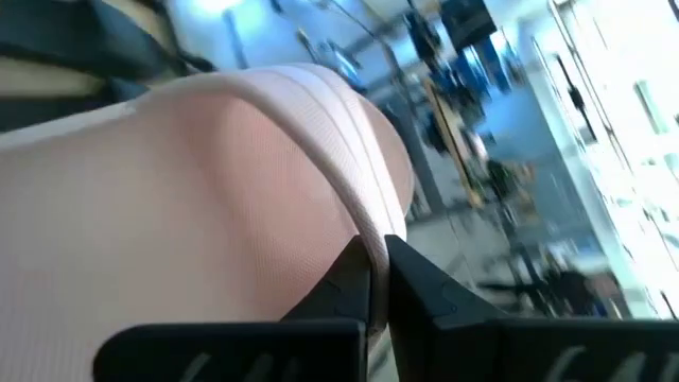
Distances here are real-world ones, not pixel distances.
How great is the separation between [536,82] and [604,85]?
577 millimetres

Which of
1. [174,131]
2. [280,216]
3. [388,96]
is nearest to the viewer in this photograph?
[174,131]

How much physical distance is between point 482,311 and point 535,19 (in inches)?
158.35

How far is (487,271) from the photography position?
4.181m

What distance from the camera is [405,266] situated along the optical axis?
0.269ft

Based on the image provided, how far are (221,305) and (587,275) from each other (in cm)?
436.0

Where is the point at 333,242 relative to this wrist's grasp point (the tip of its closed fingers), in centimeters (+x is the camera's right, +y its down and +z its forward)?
(-1.6, 0.3, 4.0)

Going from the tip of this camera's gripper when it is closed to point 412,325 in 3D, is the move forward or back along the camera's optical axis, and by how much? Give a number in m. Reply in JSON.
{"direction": "back", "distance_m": 0.040}

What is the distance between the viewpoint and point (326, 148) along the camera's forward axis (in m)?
0.089

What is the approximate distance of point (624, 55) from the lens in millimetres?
3099

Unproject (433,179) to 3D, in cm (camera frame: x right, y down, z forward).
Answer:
(78.1, -11.6, 314.8)

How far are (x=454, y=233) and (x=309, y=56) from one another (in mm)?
2745

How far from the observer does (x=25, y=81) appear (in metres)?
0.405

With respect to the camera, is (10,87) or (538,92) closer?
(10,87)

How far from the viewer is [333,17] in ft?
11.892

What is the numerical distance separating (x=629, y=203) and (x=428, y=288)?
4278 millimetres

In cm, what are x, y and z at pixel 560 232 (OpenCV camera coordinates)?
(229.6, 43.4, 370.1)

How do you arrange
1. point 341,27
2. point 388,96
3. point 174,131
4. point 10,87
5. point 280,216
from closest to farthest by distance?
point 174,131, point 280,216, point 10,87, point 388,96, point 341,27

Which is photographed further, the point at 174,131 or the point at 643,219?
the point at 643,219

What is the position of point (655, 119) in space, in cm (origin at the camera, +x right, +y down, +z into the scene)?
(279.7, -66.7, 311.4)

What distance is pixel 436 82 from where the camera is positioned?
281.5 centimetres

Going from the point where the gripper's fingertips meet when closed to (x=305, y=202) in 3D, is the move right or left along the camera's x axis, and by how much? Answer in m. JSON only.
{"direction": "left", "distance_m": 0.029}

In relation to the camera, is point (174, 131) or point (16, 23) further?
point (16, 23)

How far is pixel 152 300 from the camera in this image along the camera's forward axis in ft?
0.424

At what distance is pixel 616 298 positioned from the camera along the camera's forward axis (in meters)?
3.437

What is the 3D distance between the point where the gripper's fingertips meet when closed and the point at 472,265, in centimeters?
452.4

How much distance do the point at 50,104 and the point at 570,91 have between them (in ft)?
13.013
